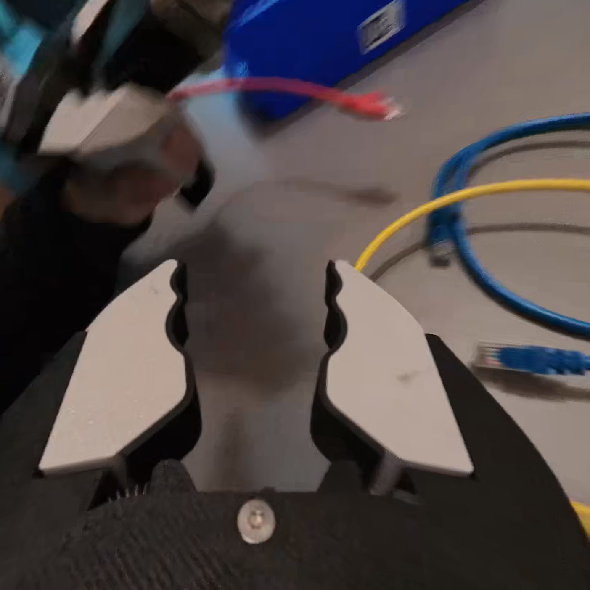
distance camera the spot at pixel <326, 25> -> Roughly 318mm from the viewpoint.
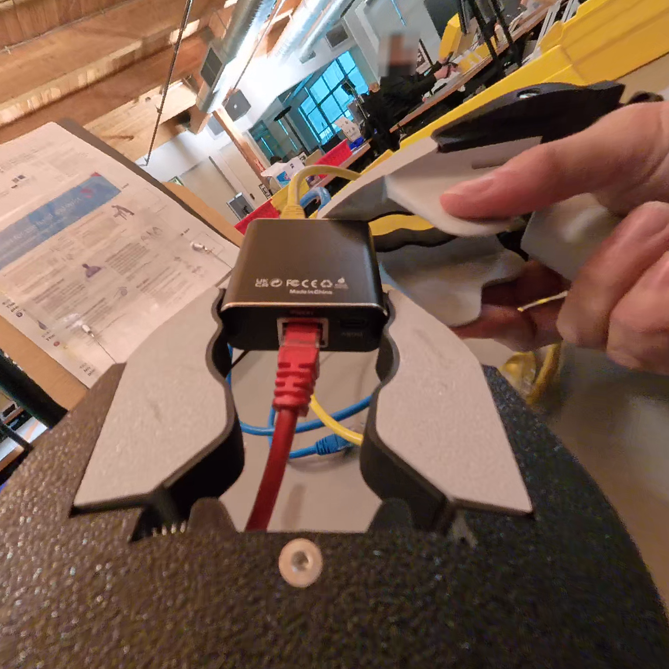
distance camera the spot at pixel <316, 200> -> Roughly 1171mm from the viewpoint.
